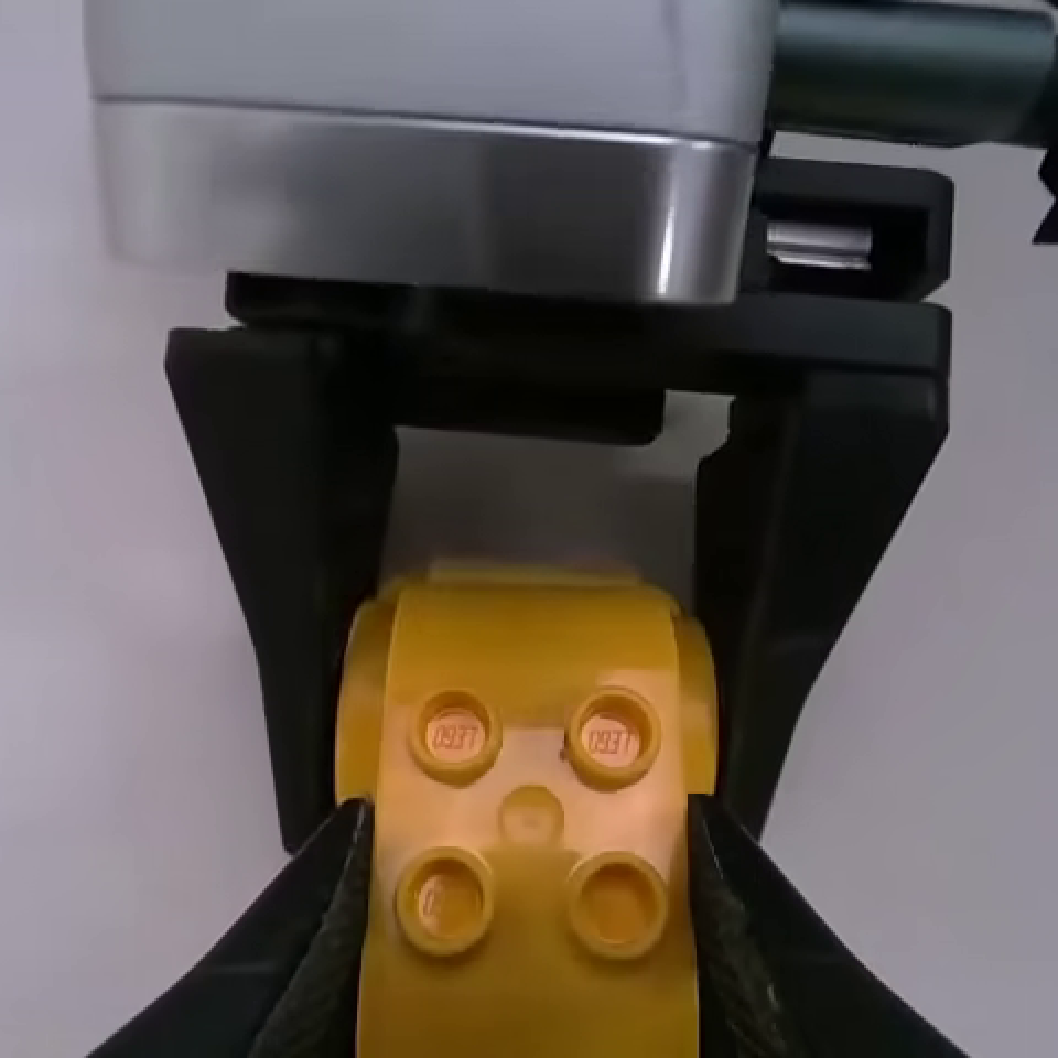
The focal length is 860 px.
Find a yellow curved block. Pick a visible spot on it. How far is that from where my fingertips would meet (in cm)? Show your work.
Where the fingertips would meet: at (517, 849), depth ≈ 9.5 cm
Yellow curved block: at (525, 710), depth ≈ 9.1 cm
Ahead = object depth − fingertip depth = 9.1 − 9.5 = -0.4 cm
Right of the fingertips ≈ 0.1 cm
Down from the fingertips ≈ -1.6 cm
Distance = √(ahead² + right² + down²) = √((-0.4)² + 0.1² + (-1.6)²) = 1.7 cm
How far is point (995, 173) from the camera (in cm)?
24.0
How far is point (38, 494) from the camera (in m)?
0.174
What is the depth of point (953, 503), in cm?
18.3
